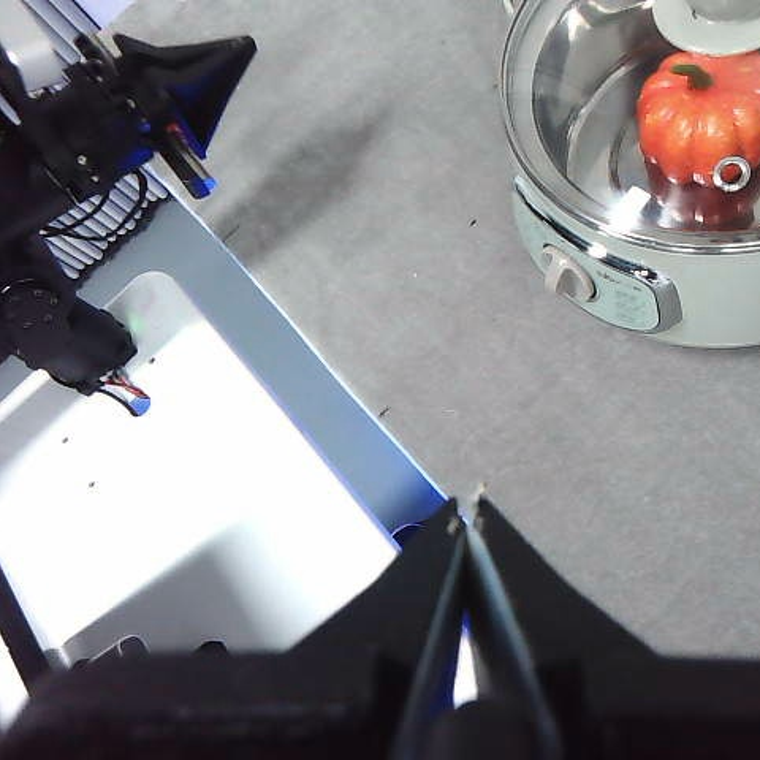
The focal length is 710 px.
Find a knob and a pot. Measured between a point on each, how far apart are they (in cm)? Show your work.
Knob: at (569, 281), depth: about 39.3 cm
Pot: at (684, 265), depth: about 34.2 cm
Offset across the image: about 4.8 cm
Depth offset = 39.3 - 34.2 = 5.1 cm
Straight-line distance = sqrt(offset across the image^2 + depth offset^2) = sqrt(4.8^2 + 5.1^2) = 7.0 cm
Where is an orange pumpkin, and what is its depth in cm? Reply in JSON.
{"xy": [710, 110], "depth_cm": 38.9}
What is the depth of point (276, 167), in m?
0.60
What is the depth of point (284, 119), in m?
0.62
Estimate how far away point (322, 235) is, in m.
0.56
